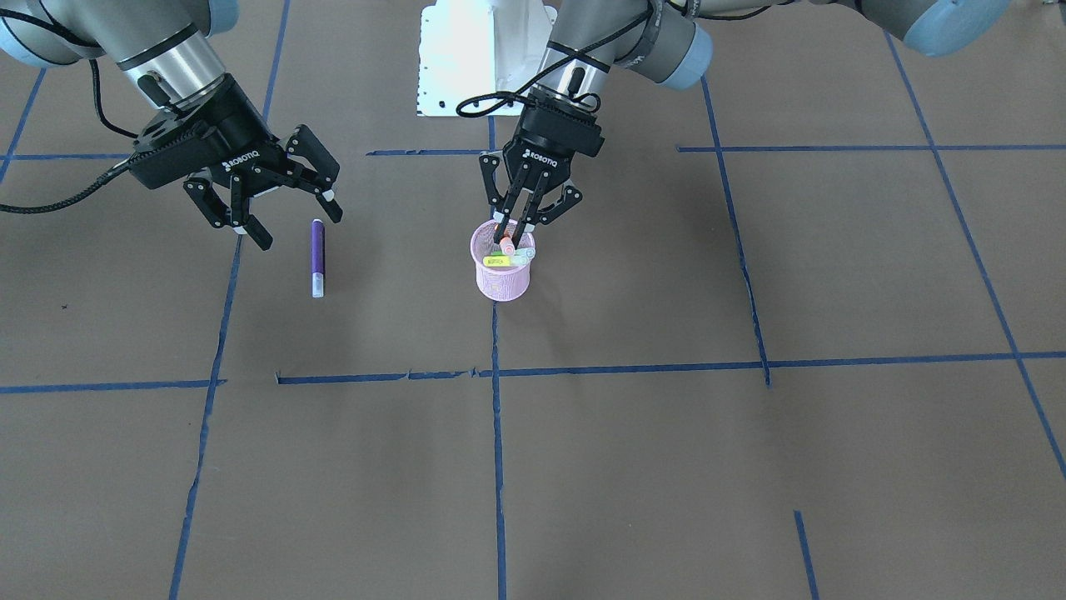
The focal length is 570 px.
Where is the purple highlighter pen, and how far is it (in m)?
(318, 247), 0.895 m
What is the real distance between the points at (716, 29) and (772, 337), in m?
0.65
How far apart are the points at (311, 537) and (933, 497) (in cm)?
83.4
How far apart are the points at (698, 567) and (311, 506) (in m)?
0.51
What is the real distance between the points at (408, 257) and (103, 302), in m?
0.45
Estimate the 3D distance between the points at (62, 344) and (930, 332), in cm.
129.3
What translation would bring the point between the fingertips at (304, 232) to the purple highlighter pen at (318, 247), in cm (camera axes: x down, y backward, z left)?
-0.9, -24.9, 7.8
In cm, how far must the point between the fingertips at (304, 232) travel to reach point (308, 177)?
6.7
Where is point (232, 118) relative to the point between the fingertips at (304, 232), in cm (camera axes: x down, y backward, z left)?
-9.2, 11.2, 2.2
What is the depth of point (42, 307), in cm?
84.5
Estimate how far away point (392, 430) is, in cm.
79.3
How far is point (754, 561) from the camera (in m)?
0.74
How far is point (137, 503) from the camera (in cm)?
74.5
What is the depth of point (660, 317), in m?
0.88
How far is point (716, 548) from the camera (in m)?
0.75
